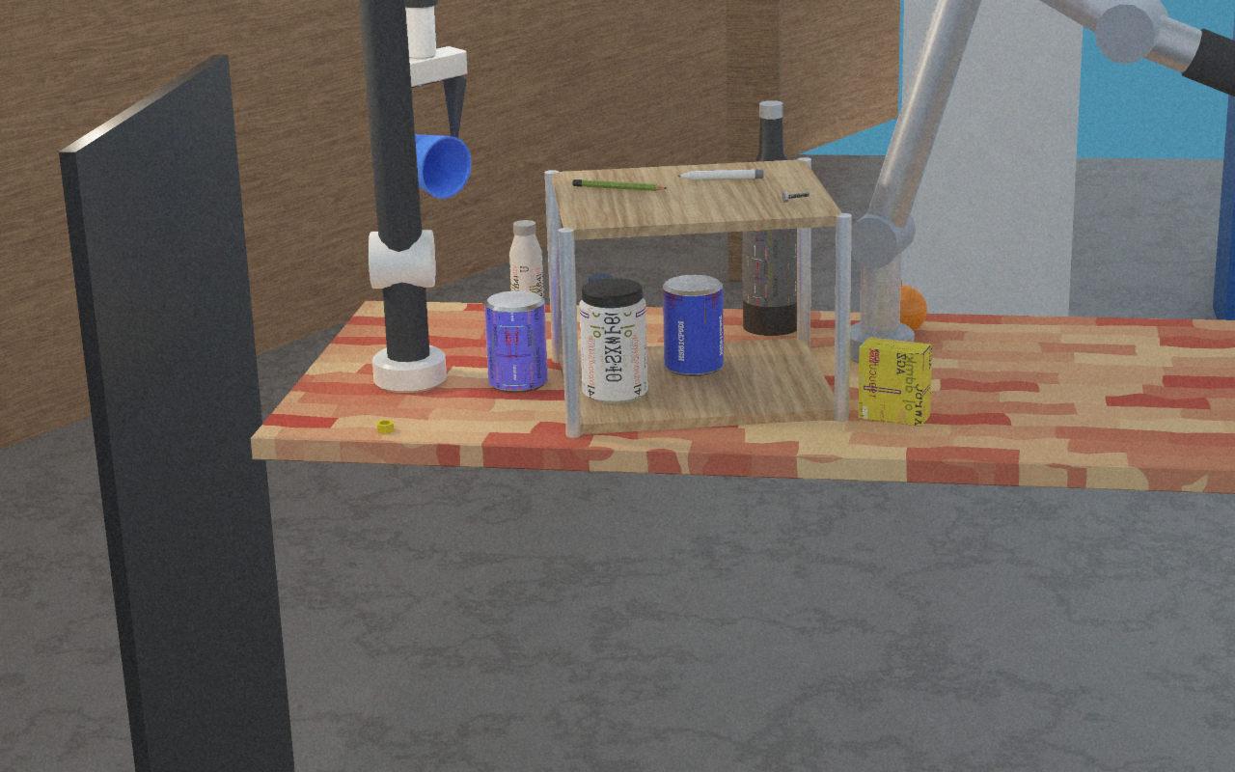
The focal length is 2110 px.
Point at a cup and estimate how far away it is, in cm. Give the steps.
Location: (442, 164)
Edge pixels: (442, 136), (446, 197)
Apparent size = √((446 - 442)² + (197 - 136)²) = 61 px
Real size ≈ 8.8 cm
Distance from the camera = focal length × real size / apparent size = 2110 × 8.8 / 61 = 304.4 cm
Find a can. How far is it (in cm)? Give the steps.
Location: (693, 325)
Edge pixels: (693, 275), (693, 375)
Apparent size = 375 - 275 = 100 px
Real size ≈ 12.3 cm
Distance from the camera = focal length × real size / apparent size = 2110 × 12.3 / 100 = 259.5 cm
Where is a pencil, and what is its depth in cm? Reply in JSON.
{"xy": [617, 185], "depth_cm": 252.0}
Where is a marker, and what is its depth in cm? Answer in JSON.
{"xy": [723, 175], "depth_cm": 254.4}
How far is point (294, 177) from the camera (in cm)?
537.5
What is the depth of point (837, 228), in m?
2.390
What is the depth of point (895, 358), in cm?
243.2
